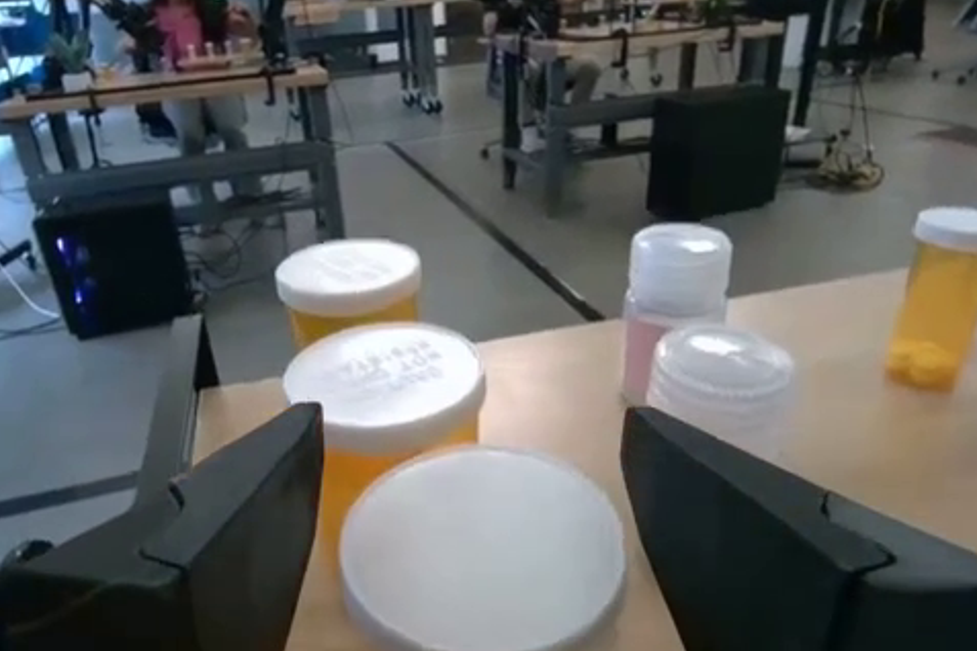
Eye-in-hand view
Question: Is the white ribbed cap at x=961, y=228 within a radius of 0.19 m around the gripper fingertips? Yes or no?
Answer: no

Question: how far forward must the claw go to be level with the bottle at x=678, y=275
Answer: 0.121 m

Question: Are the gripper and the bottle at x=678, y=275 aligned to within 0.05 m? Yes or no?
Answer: no

